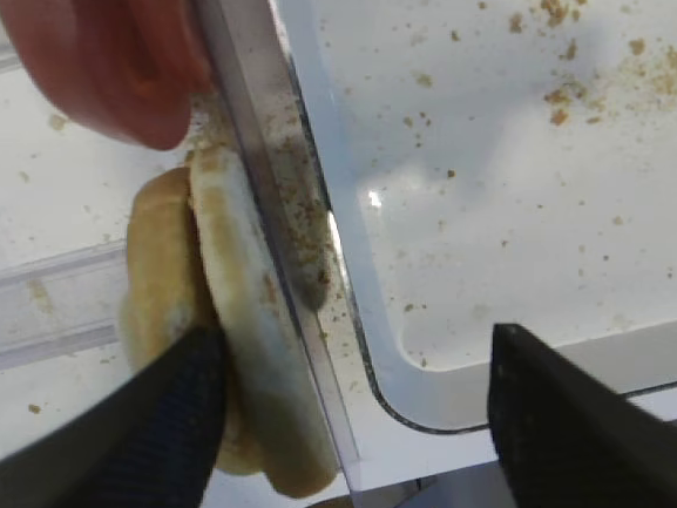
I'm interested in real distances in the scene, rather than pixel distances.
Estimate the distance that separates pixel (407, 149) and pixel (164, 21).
10.0 centimetres
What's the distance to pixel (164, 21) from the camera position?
11.5 centimetres
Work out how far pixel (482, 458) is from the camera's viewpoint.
24.8 centimetres
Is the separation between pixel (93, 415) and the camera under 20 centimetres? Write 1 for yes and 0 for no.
1
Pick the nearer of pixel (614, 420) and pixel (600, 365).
Pixel (614, 420)
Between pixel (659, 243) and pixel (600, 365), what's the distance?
5.0 centimetres
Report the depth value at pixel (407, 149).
19.6 centimetres
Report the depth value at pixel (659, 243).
21.0 centimetres
